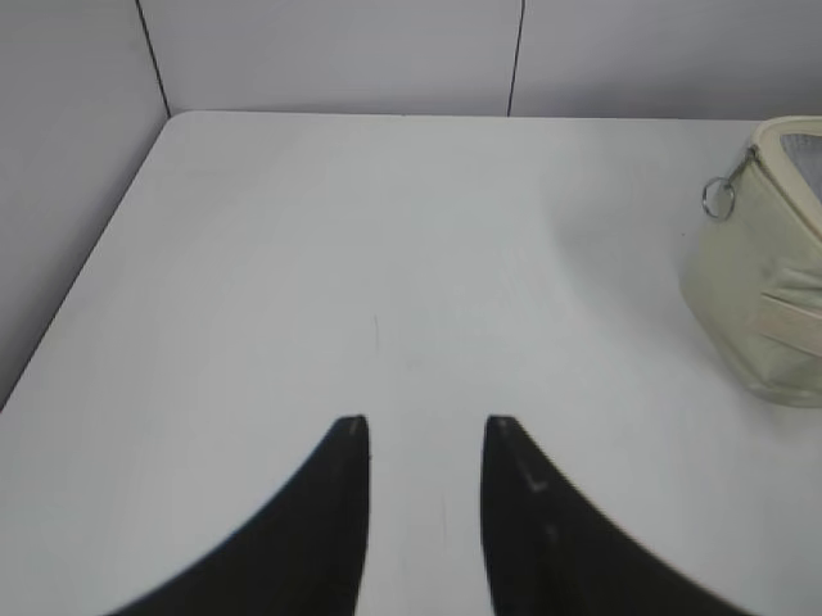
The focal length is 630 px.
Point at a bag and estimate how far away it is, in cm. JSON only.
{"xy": [758, 268], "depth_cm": 38.8}
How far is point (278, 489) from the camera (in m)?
0.351
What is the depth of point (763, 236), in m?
0.383
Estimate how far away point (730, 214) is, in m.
0.414
